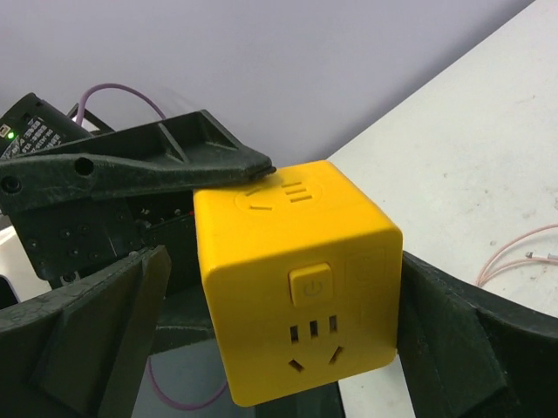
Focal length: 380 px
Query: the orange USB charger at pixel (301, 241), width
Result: 5.6 cm
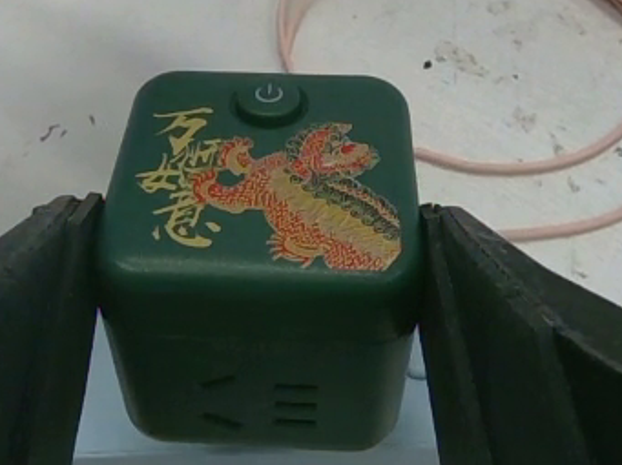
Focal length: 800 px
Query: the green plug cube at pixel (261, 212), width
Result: 5.2 cm
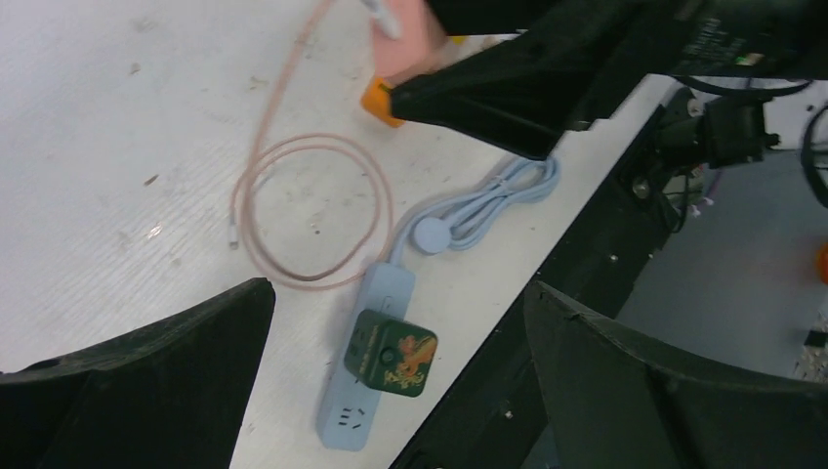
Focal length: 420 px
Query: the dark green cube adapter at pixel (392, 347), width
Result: 7.2 cm
